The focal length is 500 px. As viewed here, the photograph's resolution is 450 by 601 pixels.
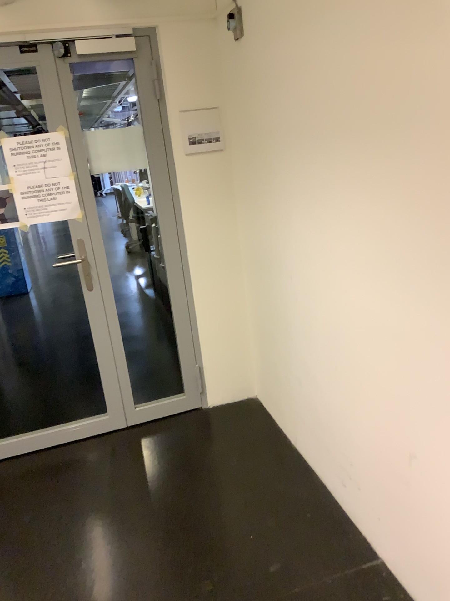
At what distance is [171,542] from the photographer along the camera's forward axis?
205 cm

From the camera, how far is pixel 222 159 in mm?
2678

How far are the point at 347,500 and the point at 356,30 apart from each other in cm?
172

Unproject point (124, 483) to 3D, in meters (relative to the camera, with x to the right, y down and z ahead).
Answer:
(-0.49, 0.93, 2.45)

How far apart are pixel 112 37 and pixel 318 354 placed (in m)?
1.76

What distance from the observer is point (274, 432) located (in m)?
2.72

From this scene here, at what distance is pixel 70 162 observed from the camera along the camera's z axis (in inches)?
98.1

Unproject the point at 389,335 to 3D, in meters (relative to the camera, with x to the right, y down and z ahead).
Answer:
(0.50, 0.13, 1.52)

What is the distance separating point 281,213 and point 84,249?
110 cm

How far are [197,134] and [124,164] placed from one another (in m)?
0.41

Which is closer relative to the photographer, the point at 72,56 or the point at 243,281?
the point at 72,56

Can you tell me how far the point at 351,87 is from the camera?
146cm

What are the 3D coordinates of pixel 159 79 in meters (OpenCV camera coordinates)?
(-0.32, -1.08, 2.50)

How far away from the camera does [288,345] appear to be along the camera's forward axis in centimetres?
239

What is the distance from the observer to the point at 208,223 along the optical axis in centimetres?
276

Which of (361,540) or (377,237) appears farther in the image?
(361,540)

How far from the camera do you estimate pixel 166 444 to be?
8.96 feet

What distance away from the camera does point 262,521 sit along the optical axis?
2.11 meters

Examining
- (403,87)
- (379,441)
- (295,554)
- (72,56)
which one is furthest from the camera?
(72,56)

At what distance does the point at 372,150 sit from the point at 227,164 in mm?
1361

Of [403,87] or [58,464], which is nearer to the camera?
[403,87]

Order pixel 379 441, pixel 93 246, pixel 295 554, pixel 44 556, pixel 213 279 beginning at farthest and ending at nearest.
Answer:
pixel 213 279, pixel 93 246, pixel 44 556, pixel 295 554, pixel 379 441

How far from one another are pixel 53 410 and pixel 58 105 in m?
1.80
